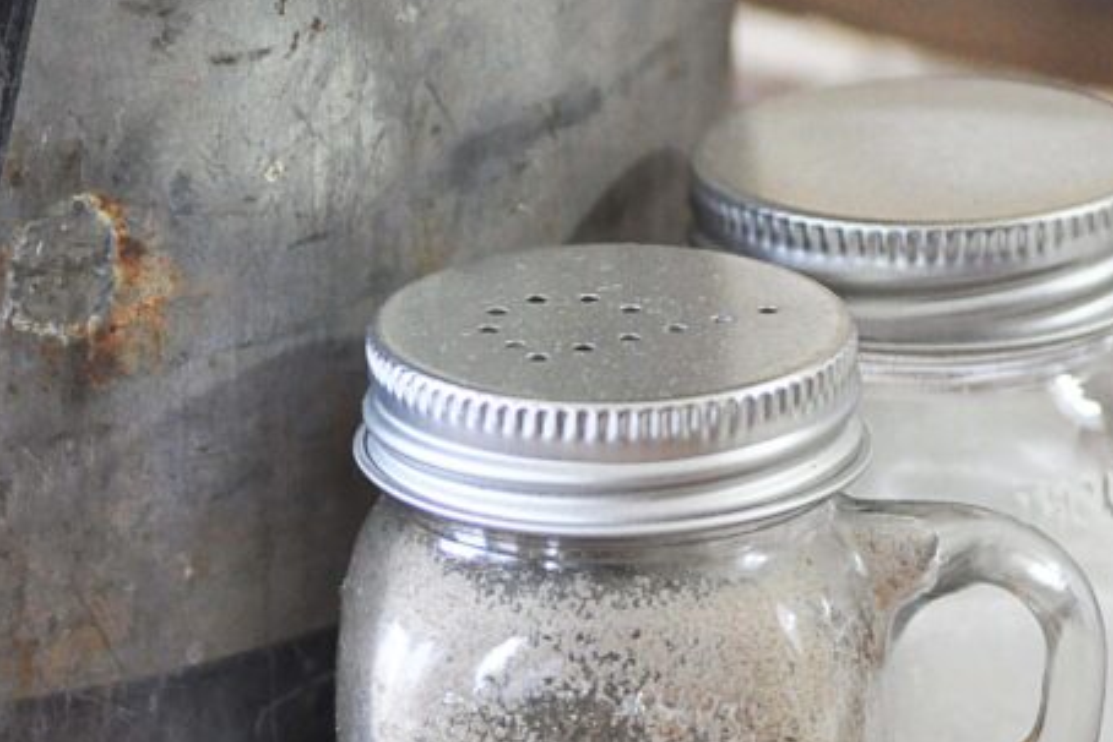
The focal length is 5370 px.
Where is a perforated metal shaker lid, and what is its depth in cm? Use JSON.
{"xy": [609, 390], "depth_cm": 44.9}
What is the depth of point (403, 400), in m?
0.455
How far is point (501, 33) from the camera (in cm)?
48.2
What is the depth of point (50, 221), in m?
0.461
